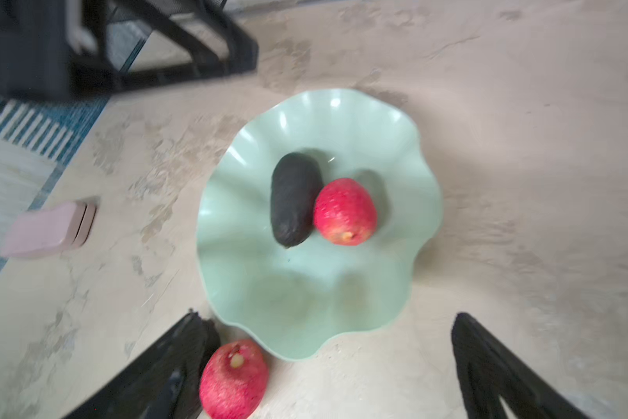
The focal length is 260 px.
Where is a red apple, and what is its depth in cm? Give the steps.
Location: (345, 216)
Opposite edges: (324, 187), (365, 240)
Apparent size = sqrt((365 - 324)**2 + (240 - 187)**2) = 67 px
True size ~ 5.7 cm
Distance from the camera = focal length * true size / apparent size = 260 * 5.7 / 67 = 22.1 cm
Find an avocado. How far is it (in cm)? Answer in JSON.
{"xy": [296, 177], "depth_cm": 25.8}
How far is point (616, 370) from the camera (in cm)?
17.4
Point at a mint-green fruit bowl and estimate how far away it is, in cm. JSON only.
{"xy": [314, 291], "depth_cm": 25.1}
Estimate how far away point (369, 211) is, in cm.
22.6
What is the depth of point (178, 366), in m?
0.080
